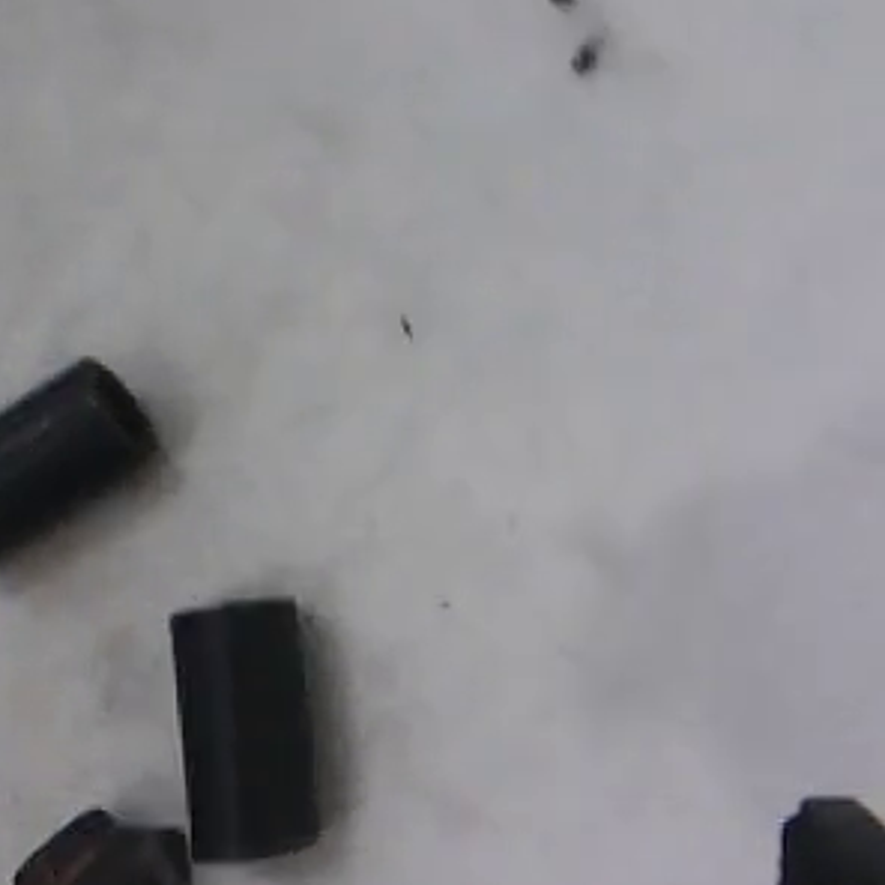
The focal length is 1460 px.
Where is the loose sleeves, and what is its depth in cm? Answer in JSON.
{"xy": [246, 728], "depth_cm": 19.2}
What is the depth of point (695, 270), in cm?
20.1
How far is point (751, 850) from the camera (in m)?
0.194
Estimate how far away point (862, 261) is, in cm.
19.8
